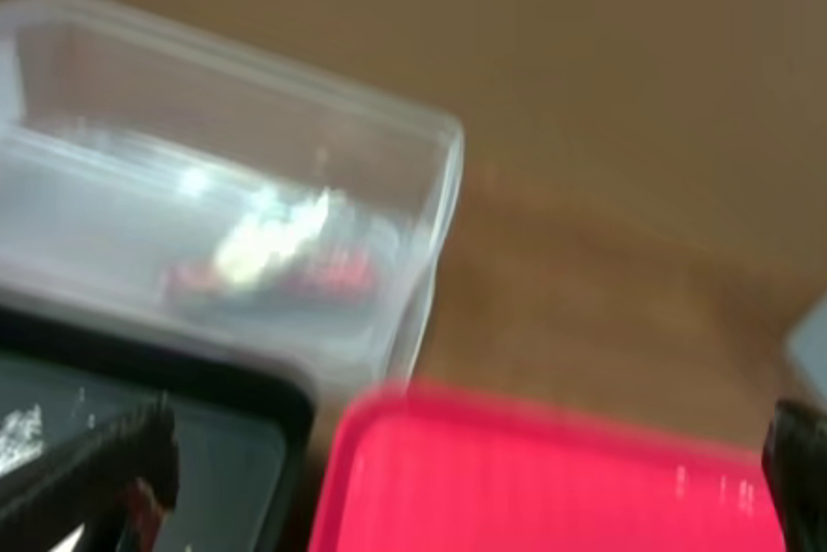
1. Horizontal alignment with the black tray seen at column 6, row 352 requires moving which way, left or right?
Left.
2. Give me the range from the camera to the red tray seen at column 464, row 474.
34 cm.
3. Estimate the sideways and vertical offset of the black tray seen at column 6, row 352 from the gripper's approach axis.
Left by 23 cm, down by 12 cm.
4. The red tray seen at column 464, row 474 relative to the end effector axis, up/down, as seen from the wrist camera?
Down by 20 cm.
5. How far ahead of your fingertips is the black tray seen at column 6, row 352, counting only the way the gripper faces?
17 cm.
